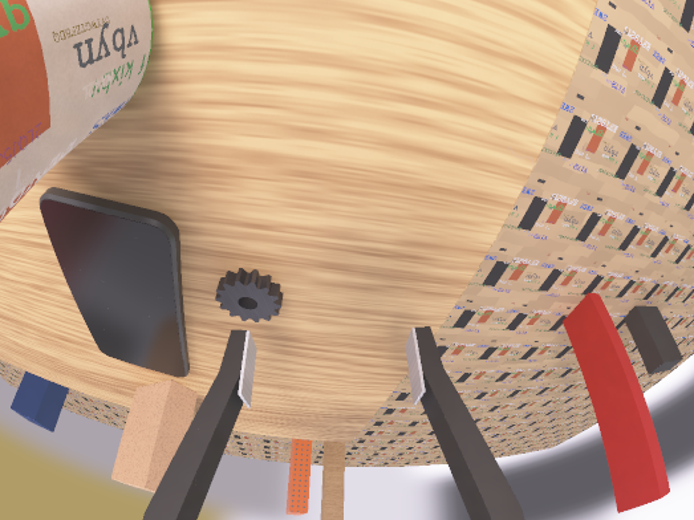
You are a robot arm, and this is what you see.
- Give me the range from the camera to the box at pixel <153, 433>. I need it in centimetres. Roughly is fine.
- 21 cm or so.
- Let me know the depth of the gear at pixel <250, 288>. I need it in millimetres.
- Somewhere near 143 mm.
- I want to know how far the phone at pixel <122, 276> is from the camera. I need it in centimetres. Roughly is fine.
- It's 14 cm away.
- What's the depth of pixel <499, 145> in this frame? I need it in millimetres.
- Roughly 103 mm from the viewpoint.
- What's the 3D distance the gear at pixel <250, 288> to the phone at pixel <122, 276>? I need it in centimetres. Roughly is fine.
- Around 7 cm.
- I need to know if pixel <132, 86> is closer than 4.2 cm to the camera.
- no
